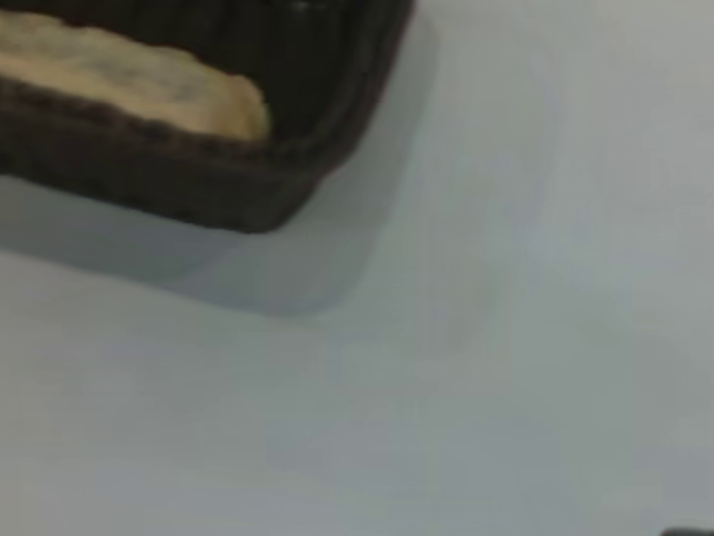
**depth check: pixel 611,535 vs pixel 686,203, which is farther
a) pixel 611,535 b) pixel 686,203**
b

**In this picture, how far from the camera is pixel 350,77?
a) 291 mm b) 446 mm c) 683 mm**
b

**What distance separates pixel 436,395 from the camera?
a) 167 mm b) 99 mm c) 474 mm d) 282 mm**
c

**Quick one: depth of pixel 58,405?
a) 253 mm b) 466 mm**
b

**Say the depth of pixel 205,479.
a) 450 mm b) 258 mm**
a

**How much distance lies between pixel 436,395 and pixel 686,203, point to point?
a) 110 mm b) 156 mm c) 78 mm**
b

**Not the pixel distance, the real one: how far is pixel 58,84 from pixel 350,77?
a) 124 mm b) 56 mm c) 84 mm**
a

